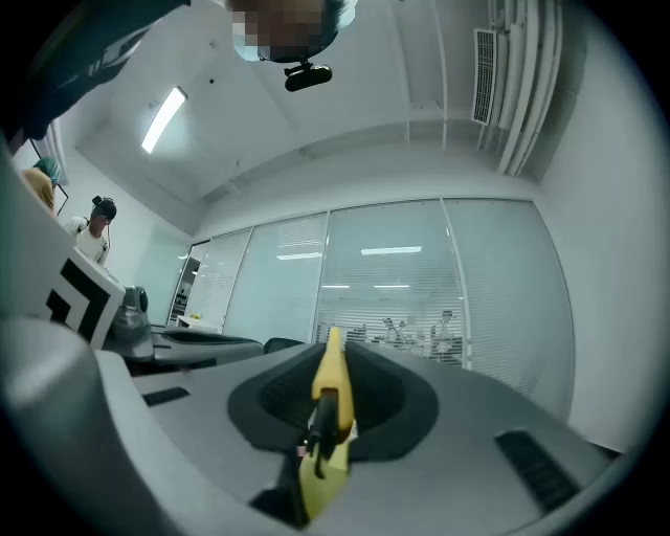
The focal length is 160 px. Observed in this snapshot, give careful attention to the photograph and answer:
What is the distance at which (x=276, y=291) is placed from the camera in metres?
1.406

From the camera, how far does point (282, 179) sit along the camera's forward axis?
2225 millimetres

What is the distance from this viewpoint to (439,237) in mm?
1116

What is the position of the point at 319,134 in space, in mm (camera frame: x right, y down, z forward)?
(-204, -1702, 1691)

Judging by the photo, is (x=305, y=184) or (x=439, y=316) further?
(x=305, y=184)

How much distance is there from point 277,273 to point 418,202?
1.491 meters

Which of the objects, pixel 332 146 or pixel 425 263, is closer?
pixel 425 263

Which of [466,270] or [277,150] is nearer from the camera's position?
[466,270]

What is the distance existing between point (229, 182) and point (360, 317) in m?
3.136

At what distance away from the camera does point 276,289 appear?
55.73 inches

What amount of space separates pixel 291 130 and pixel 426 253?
217.8 centimetres

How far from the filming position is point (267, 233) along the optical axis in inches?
70.77

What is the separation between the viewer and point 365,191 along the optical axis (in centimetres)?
155.4

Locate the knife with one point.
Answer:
(326, 415)

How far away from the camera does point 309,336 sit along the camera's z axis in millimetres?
1130

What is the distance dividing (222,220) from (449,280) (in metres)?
3.280

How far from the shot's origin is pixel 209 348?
0.284 ft

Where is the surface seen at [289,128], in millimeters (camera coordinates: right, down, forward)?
(-599, -1791, 1623)
